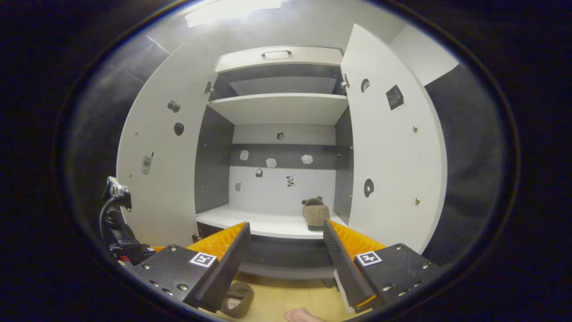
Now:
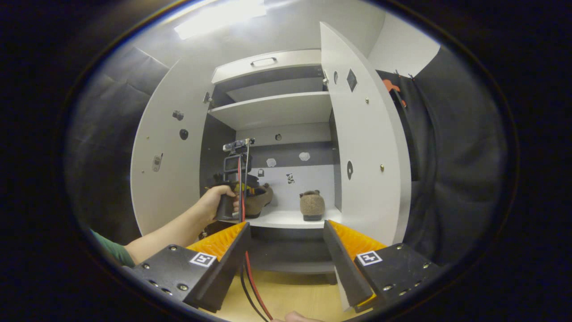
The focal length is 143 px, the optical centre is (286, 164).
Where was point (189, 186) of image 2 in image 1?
[182, 187]
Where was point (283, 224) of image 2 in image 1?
[283, 234]
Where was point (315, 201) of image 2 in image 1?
[322, 212]
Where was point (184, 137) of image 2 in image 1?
[179, 131]
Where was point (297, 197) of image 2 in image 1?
[299, 202]
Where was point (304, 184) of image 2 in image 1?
[305, 188]
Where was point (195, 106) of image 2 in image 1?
[193, 97]
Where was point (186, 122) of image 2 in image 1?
[182, 115]
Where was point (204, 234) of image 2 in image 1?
[198, 237]
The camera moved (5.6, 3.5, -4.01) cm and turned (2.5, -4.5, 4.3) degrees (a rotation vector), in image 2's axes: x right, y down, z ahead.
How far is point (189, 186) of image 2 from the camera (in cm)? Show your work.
Same point in image 1: (182, 187)
Lens distortion: too large to triangulate
Depth ≈ 38.6 cm
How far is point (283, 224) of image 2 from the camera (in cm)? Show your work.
Same point in image 1: (283, 234)
Lens distortion: too large to triangulate
Depth ≈ 37.0 cm
